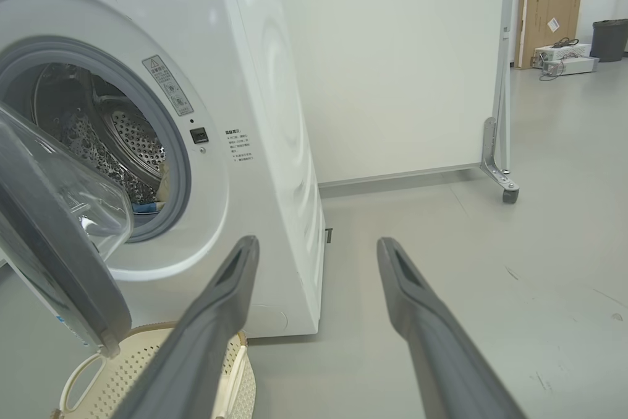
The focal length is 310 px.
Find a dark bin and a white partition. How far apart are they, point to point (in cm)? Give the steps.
Dark bin: at (612, 38), depth ≈ 204.1 cm
White partition: at (405, 82), depth ≈ 87.4 cm
Gap across the image ≈ 211.5 cm
Depth gap = 204.1 − 87.4 = 116.7 cm
Straight-line distance = √(gap across the image² + depth gap²) = √(211.5² + 116.7²) = 241.6 cm
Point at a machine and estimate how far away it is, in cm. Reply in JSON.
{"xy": [275, 150], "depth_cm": 44.3}
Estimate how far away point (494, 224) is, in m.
0.832
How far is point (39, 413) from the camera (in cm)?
58.5
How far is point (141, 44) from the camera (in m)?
0.355
